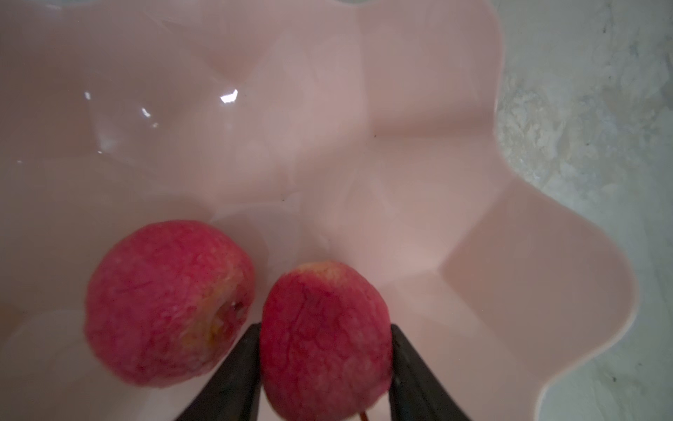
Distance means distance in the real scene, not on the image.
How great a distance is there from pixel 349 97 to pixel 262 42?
0.143 feet

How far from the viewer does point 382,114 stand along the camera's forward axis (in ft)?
0.365

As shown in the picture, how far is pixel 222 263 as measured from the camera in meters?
0.090

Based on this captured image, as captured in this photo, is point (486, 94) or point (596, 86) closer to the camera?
point (486, 94)

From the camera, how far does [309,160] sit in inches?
4.87

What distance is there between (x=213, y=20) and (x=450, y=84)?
9.8cm

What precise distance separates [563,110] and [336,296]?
0.651 ft

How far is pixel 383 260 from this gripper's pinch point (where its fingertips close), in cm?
4.9

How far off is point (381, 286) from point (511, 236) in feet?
0.198

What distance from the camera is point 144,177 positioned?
4.41 inches

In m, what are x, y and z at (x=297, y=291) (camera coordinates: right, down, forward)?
(-0.009, 0.028, 0.082)

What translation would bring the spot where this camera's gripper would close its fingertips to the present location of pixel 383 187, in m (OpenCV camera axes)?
(0.031, -0.058, 0.027)

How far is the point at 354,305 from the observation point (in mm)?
79

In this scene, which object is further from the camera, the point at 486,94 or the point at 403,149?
the point at 403,149

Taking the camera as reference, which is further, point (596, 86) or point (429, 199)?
point (596, 86)

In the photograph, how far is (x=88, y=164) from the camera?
10.6 cm

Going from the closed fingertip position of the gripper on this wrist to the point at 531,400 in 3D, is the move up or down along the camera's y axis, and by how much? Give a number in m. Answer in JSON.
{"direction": "down", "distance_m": 0.018}

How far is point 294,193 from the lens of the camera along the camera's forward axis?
126 millimetres

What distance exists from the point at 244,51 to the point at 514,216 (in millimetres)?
131

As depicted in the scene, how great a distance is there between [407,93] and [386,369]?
100mm

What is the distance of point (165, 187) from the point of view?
114mm

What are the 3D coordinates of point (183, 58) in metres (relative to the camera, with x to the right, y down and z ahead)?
(-0.061, -0.059, 0.102)

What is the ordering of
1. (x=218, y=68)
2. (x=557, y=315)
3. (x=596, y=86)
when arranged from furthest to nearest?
(x=596, y=86)
(x=218, y=68)
(x=557, y=315)

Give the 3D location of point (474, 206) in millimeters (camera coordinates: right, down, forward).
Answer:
(66, 1, 104)

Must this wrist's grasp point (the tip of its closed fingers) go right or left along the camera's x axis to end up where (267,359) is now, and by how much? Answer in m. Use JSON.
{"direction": "left", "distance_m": 0.017}

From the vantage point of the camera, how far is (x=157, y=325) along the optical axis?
7.7 cm

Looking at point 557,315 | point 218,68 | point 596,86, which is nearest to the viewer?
point 557,315
